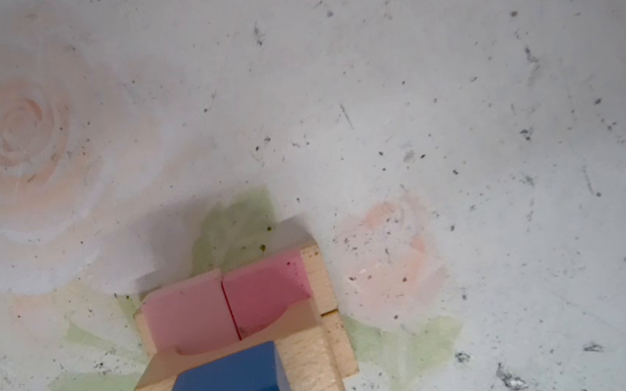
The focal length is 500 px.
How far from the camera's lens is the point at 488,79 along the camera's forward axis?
0.203m

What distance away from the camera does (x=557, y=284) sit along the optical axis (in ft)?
0.687

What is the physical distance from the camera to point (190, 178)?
0.193 metres

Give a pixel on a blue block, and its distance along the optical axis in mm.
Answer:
(225, 387), 116 mm

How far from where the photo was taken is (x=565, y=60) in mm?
205

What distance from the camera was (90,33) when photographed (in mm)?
186

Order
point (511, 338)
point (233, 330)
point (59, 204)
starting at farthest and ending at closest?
point (511, 338)
point (59, 204)
point (233, 330)

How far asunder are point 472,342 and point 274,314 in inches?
3.44

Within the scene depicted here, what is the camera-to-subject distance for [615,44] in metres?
0.207

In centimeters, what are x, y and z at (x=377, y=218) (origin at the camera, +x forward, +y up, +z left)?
(20.1, -0.9, -2.3)

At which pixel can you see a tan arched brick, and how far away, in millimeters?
(321, 382), 141 millimeters

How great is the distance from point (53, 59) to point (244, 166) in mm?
82

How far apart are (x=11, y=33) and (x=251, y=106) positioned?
0.095 m

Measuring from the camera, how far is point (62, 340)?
7.48 inches

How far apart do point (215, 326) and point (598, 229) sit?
0.494 ft

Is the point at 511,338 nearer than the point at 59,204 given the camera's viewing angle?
No

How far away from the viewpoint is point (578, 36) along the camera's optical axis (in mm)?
205

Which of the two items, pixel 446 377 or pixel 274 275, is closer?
pixel 274 275

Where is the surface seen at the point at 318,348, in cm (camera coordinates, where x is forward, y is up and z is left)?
(14.1, -4.1, -0.1)
